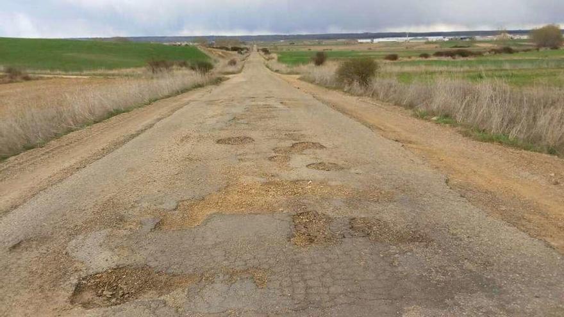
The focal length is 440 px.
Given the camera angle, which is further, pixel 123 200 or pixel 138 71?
pixel 138 71

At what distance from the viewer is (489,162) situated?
23.9ft

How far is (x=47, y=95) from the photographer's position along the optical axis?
24.8 meters

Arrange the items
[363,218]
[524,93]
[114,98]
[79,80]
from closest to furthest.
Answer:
[363,218] → [524,93] → [114,98] → [79,80]

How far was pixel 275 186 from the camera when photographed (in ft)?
19.1

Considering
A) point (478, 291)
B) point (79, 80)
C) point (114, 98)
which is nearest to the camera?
point (478, 291)

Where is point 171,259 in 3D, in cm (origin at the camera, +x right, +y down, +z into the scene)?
(-96, 88, 379)

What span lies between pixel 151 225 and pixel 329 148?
4.28 m

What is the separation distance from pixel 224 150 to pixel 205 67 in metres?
34.8

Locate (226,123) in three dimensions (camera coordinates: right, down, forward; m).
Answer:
(-1.45, -0.91, 11.51)

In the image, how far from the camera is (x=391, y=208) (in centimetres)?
494

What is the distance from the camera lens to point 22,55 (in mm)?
63375

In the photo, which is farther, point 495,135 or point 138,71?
point 138,71

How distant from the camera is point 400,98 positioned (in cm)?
1664

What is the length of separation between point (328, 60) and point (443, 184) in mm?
49774

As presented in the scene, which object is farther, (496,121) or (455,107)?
(455,107)

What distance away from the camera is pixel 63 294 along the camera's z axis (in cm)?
332

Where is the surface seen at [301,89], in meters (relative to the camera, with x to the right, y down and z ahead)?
(1.10, -3.91, 24.75)

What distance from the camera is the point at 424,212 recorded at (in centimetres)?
480

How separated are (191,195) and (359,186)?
86.0 inches

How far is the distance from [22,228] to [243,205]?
7.78 feet

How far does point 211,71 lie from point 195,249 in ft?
130

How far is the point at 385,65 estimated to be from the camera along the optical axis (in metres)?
45.5
